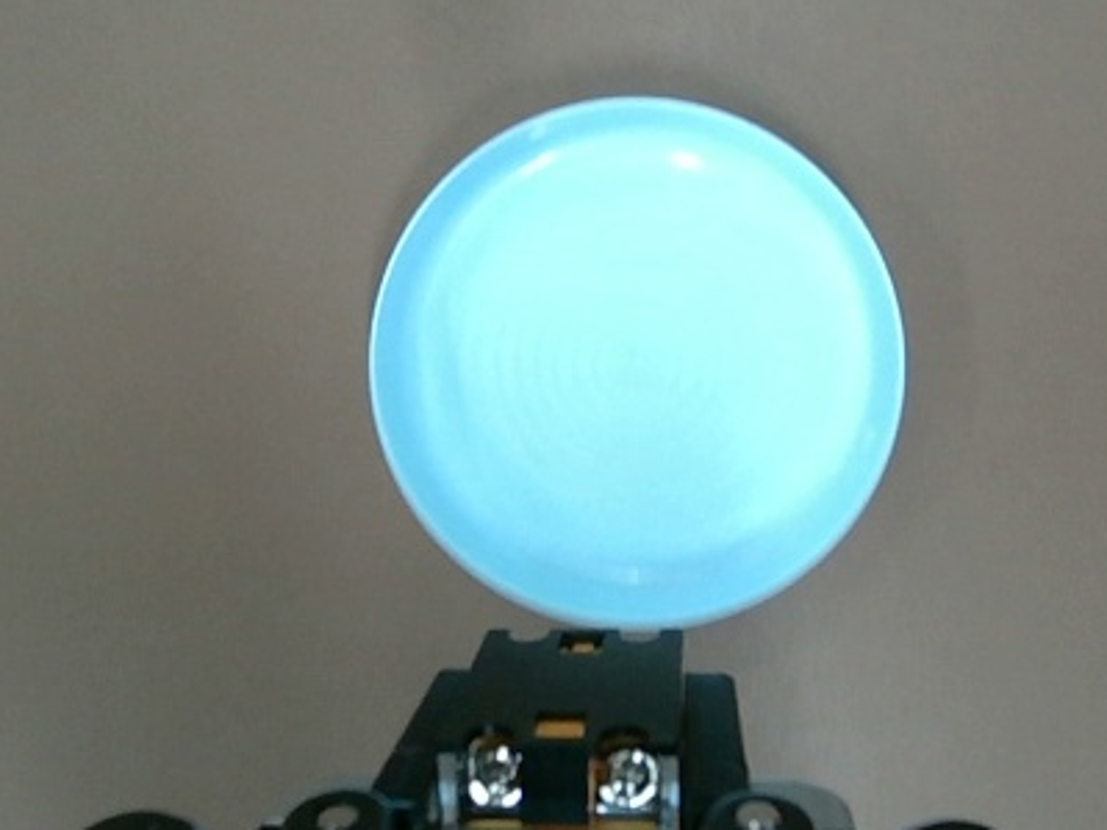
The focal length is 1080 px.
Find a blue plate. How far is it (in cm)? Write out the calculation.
Pixel: (642, 326)
Opposite edges: (373, 362), (903, 362)
Size in pixels = 903 - 373 = 530 px
Real size ≈ 18.5 cm
Distance from the camera = focal length * real size / size in pixels = 1080 * 18.5 / 530 = 37.7 cm
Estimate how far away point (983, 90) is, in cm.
37.7
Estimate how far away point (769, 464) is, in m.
0.392
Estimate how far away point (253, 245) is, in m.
0.386
